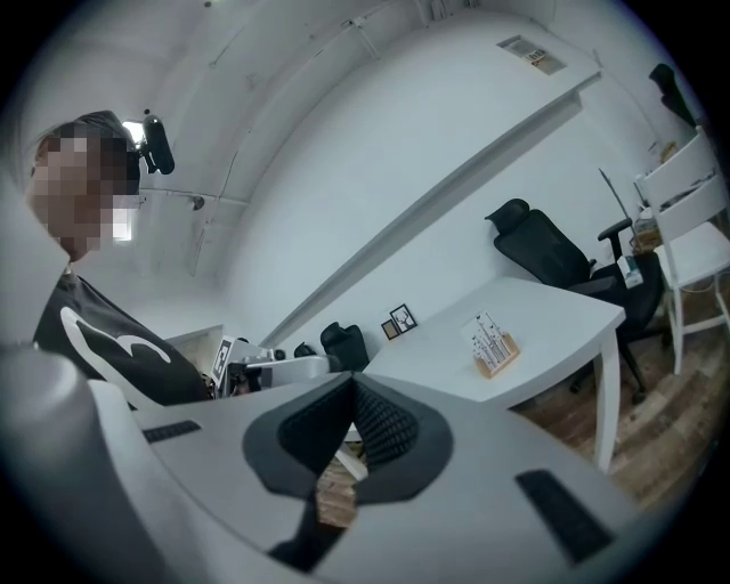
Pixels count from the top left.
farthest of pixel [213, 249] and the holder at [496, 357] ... Pixel [213, 249].
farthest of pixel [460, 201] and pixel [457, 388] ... Pixel [460, 201].
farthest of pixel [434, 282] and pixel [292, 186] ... Pixel [292, 186].
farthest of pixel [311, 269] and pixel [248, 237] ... Pixel [248, 237].
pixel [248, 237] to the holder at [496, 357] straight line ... 2.54 meters.
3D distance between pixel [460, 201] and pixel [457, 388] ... 1.14 meters.
